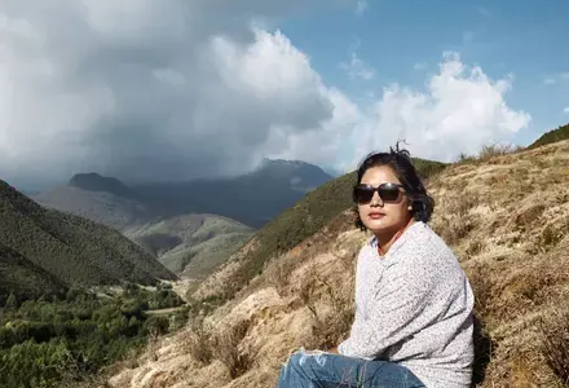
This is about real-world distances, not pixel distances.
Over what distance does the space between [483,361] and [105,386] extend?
7782mm

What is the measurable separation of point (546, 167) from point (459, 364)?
35.3ft

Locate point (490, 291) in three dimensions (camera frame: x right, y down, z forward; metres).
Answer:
(2.15, 1.06, 5.09)

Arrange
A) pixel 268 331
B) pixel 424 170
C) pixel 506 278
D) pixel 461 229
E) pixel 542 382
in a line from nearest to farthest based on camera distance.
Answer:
1. pixel 542 382
2. pixel 506 278
3. pixel 268 331
4. pixel 461 229
5. pixel 424 170

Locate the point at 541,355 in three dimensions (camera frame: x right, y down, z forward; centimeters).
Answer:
(188, 122, 357)

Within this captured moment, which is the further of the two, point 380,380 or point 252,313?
point 252,313

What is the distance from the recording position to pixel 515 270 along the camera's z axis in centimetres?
531

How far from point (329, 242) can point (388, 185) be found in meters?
10.3

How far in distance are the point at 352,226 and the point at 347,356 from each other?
1155cm

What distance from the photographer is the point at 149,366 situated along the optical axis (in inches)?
346

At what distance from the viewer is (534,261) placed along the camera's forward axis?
5397 mm

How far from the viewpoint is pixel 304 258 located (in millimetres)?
12071

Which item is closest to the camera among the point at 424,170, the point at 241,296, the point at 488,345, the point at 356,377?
the point at 356,377

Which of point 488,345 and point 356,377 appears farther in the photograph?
point 488,345

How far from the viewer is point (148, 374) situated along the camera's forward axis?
8107mm

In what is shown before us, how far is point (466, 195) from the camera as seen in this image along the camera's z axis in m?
10.9

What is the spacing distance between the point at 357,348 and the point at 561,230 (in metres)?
4.35

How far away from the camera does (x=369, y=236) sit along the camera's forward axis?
11.6m

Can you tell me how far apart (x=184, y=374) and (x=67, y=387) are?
4.57 m

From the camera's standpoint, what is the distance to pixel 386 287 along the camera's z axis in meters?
3.02

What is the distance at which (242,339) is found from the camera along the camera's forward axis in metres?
7.03

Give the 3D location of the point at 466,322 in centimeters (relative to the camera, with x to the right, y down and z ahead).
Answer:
(114, 84, 303)

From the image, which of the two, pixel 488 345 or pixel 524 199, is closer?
pixel 488 345
